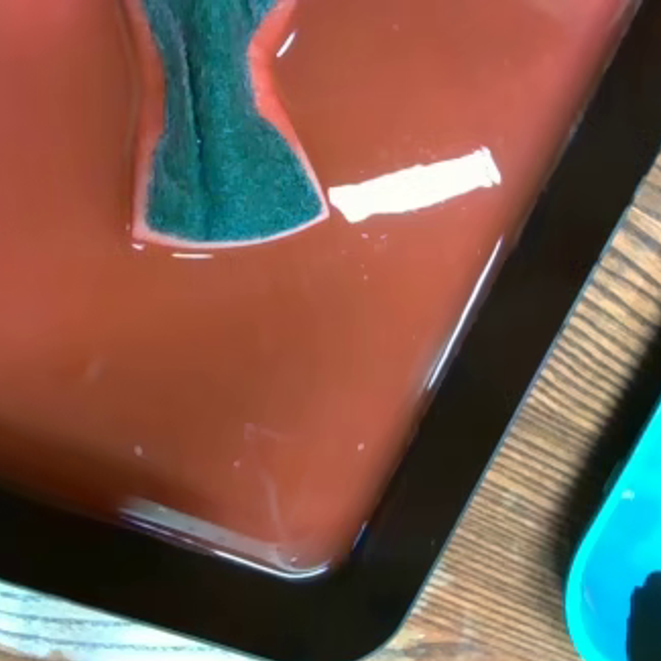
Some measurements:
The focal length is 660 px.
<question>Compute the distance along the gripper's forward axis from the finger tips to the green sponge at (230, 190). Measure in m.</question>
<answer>0.092 meters</answer>
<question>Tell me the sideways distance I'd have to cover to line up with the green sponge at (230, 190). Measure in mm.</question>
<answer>left: 19 millimeters</answer>
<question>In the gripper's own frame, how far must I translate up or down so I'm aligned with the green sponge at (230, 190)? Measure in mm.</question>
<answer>up: 40 millimeters</answer>
